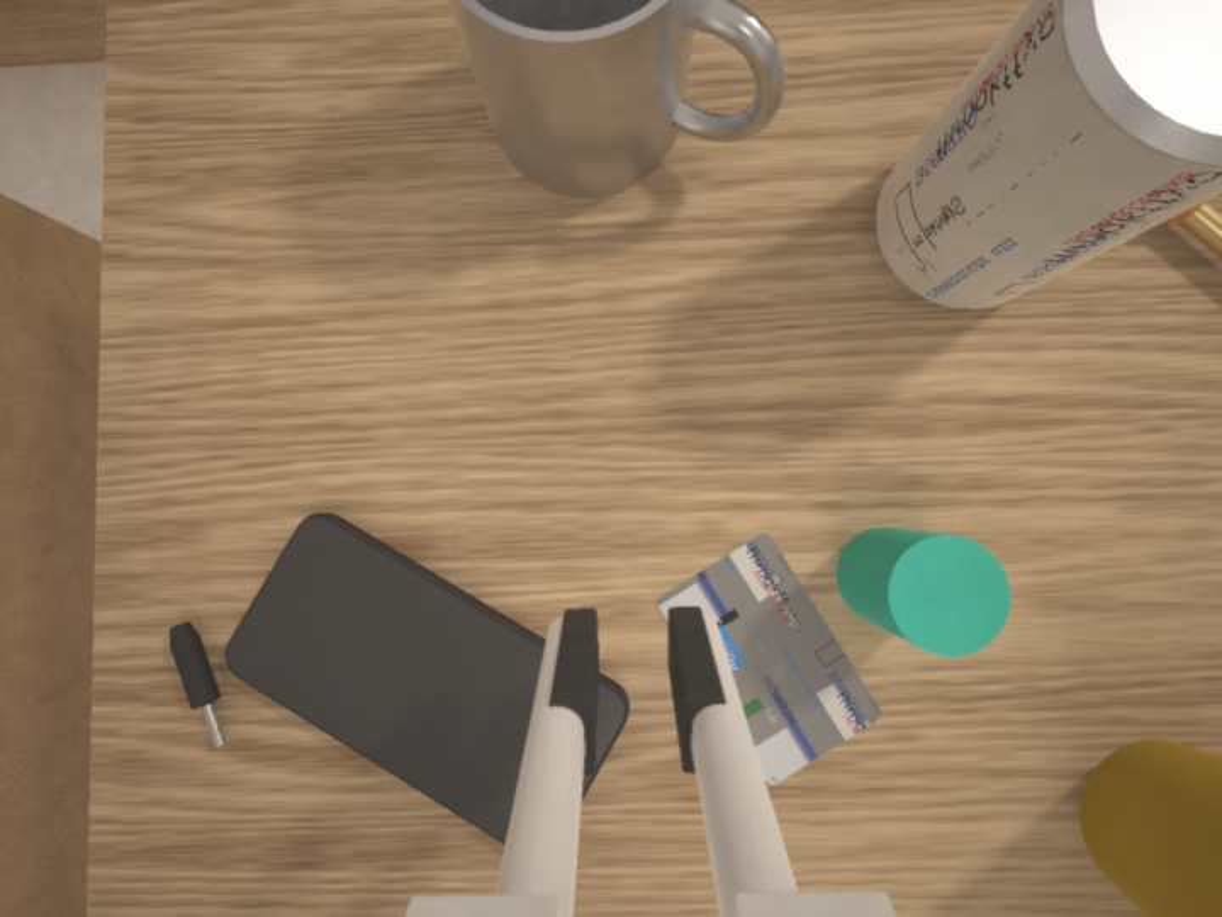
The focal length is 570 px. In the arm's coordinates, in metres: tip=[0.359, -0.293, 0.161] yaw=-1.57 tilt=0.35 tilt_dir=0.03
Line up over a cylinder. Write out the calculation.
Cylinder: at (925, 588)
Where the gripper would land: (631, 598)
Error right in the picture ≈ 0.096 m
Error up in the picture ≈ 0.011 m
Picture right, in the arm's axes = (cos(yaw), sin(yaw)) = (cos(-1.57), sin(-1.57)) = (0.001, -1.000)
Picture up, in the arm's axes = (-sin(yaw), cos(yaw)) = (1.000, 0.001)
Move = error right * picture right + error up * picture up = 0.096 * (0.001, -1.000) + 0.011 * (1.000, 0.001) = (0.011, -0.096) m
Goal = tip + move = (0.359, -0.293) + (0.011, -0.096) = (0.370, -0.389) m
Distance to move = sqrt(0.011^2 + (-0.096)^2) = 0.097 m
Lined up to begin with (within 0.02 m)? 0.097 >= 0.02, so no
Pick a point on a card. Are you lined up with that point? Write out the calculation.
Card: at (779, 658)
Where the gripper would land: (631, 598)
Error right in the picture ≈ 0.060 m
Error up in the picture ≈ -0.024 m
Picture right, in the arm's axes = (cos(yaw), sin(yaw)) = (cos(-1.57), sin(-1.57)) = (0.001, -1.000)
Picture up, in the arm's axes = (-sin(yaw), cos(yaw)) = (1.000, 0.001)
Move = error right * picture right + error up * picture up = 0.060 * (0.001, -1.000) + (-0.024) * (1.000, 0.001) = (-0.024, -0.060) m
Goal = tip + move = (0.359, -0.293) + (-0.024, -0.060) = (0.335, -0.353) m
Distance to move = sqrt((-0.024)^2 + (-0.060)^2) = 0.065 m
Lined up (within 0.02 m)? 0.065 >= 0.02, so no
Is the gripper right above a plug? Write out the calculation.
Plug: at (197, 676)
Where the gripper would land: (631, 598)
Error right in the picture ≈ -0.173 m
Error up in the picture ≈ -0.027 m
Picture right, in the arm's axes = (cos(yaw), sin(yaw)) = (cos(-1.57), sin(-1.57)) = (0.001, -1.000)
Picture up, in the arm's axes = (-sin(yaw), cos(yaw)) = (1.000, 0.001)
Move = error right * picture right + error up * picture up = -0.173 * (0.001, -1.000) + (-0.027) * (1.000, 0.001) = (-0.027, 0.173) m
Goal = tip + move = (0.359, -0.293) + (-0.027, 0.173) = (0.332, -0.120) m
Distance to move = sqrt((-0.027)^2 + 0.173^2) = 0.175 m
Lined up (within 0.02 m)? 0.175 >= 0.02, so no
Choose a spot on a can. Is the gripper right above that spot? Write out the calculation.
Can: at (1058, 148)
Where the gripper would land: (631, 598)
Error right in the picture ≈ 0.113 m
Error up in the picture ≈ 0.130 m
Picture right, in the arm's axes = (cos(yaw), sin(yaw)) = (cos(-1.57), sin(-1.57)) = (0.001, -1.000)
Picture up, in the arm's axes = (-sin(yaw), cos(yaw)) = (1.000, 0.001)
Move = error right * picture right + error up * picture up = 0.113 * (0.001, -1.000) + 0.130 * (1.000, 0.001) = (0.130, -0.113) m
Goal = tip + move = (0.359, -0.293) + (0.130, -0.113) = (0.489, -0.406) m
Distance to move = sqrt(0.130^2 + (-0.113)^2) = 0.172 m
Lined up (within 0.02 m)? 0.172 >= 0.02, so no
